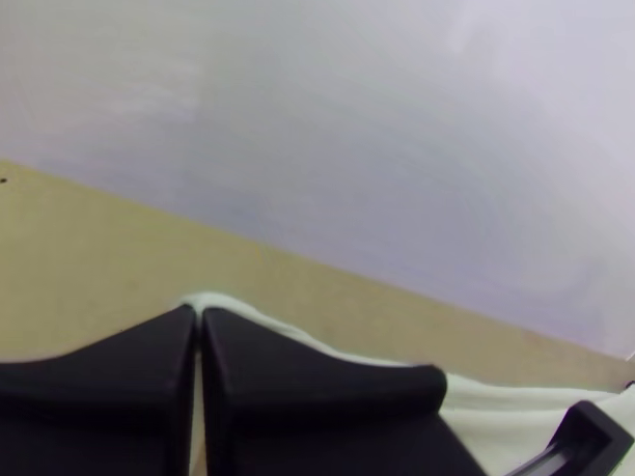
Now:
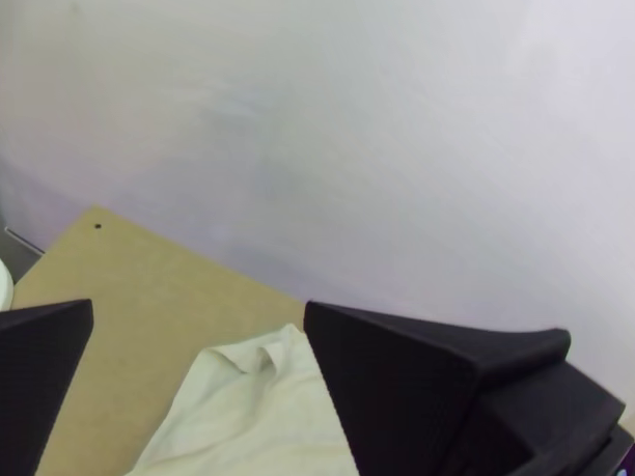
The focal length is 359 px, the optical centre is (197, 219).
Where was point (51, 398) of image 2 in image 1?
on the gripper
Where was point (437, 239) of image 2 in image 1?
[419, 163]
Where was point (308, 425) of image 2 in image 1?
hidden
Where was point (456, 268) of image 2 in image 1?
[445, 198]
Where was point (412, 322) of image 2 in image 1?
on the gripper
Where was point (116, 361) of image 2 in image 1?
[17, 339]
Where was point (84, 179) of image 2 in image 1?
[5, 155]
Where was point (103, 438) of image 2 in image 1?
hidden
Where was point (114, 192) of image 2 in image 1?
[38, 164]
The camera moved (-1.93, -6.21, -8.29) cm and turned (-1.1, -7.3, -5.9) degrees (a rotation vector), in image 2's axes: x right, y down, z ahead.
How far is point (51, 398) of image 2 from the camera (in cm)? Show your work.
In image 1: it moves with the camera, so can't triangulate
Estimated depth ~ 7.7 cm
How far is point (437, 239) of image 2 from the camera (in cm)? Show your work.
In image 1: (419, 163)
Lens distortion: too large to triangulate
Estimated depth ~ 36.9 cm
